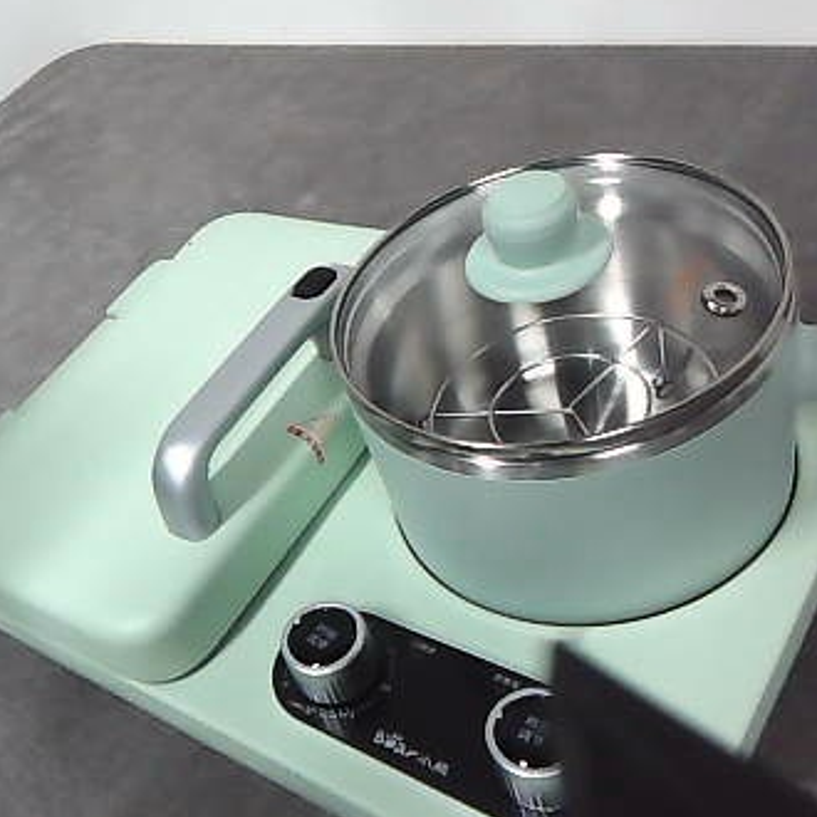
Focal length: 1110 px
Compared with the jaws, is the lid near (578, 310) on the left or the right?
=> right
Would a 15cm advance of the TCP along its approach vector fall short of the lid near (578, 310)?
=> yes
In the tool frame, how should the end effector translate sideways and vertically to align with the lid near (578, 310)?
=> right by 11.1cm / down by 3.1cm
